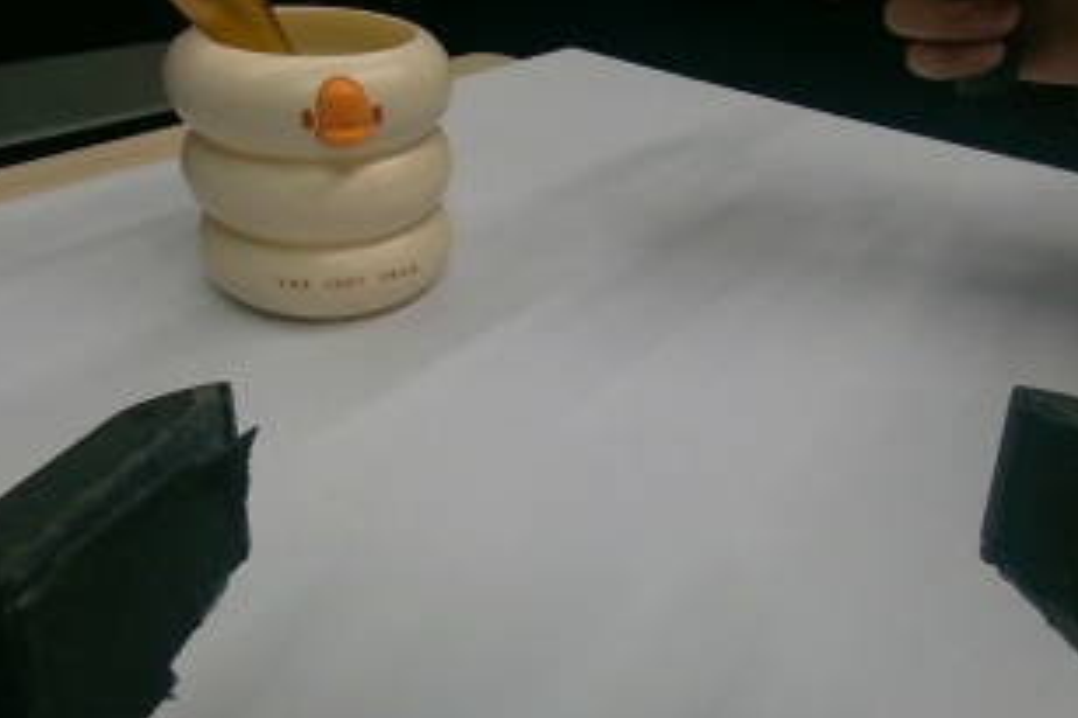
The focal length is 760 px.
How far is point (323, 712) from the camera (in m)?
0.176
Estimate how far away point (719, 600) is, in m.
0.212
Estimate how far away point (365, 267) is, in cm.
28.8
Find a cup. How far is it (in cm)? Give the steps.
Pixel: (316, 155)
Endpoints: (183, 162), (449, 162)
Apparent size = 449 - 183 = 266 px
True size ~ 9.7 cm
Distance = focal length * true size / apparent size = 760 * 9.7 / 266 = 27.7 cm
